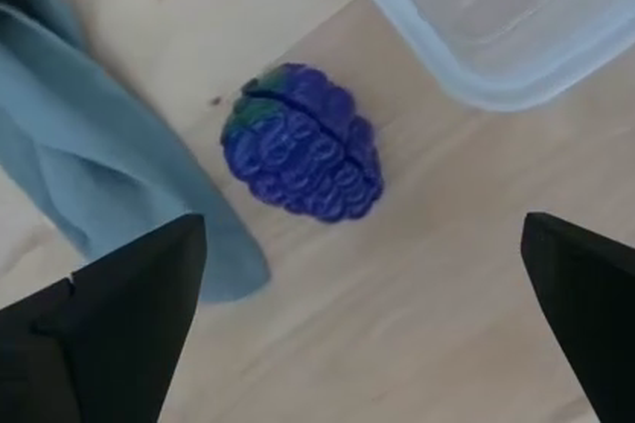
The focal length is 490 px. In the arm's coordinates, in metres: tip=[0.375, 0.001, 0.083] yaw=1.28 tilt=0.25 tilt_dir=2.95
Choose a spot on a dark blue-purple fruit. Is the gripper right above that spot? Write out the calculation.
Dark blue-purple fruit: at (306, 160)
Going straight down, the gripper lands at: (358, 192)
Offset right in the image ≈ -0.016 m
Offset up in the image ≈ 0.013 m
Image right, in the arm's axes = (cos(yaw), sin(yaw)) = (cos(1.28), sin(1.28)) = (0.287, 0.958)
Image up, in the arm's axes = (-sin(yaw), cos(yaw)) = (-0.958, 0.287)
Move = offset right · image right + offset up · image up = -0.016 · (0.287, 0.958) + 0.013 · (-0.958, 0.287) = (-0.017, -0.012) m
New position = tip + move = (0.375, 0.001) + (-0.017, -0.012) = (0.358, -0.011) m
Length of the move = √((-0.017)² + (-0.012)²) = 0.021 m
Lined up (within 0.02 m)? 0.021 ≥ 0.02, so no
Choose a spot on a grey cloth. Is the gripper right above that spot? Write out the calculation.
Grey cloth: at (14, 104)
Going straight down, the gripper lands at: (358, 192)
Offset right in the image ≈ -0.125 m
Offset up in the image ≈ 0.030 m
Image right, in the arm's axes = (cos(yaw), sin(yaw)) = (cos(1.28), sin(1.28)) = (0.287, 0.958)
Image up, in the arm's axes = (-sin(yaw), cos(yaw)) = (-0.958, 0.287)
Move = offset right · image right + offset up · image up = -0.125 · (0.287, 0.958) + 0.030 · (-0.958, 0.287) = (-0.065, -0.111) m
New position = tip + move = (0.375, 0.001) + (-0.065, -0.111) = (0.310, -0.110) m
Length of the move = √((-0.065)² + (-0.111)²) = 0.129 m
Lined up (within 0.02 m)? 0.129 ≥ 0.02, so no
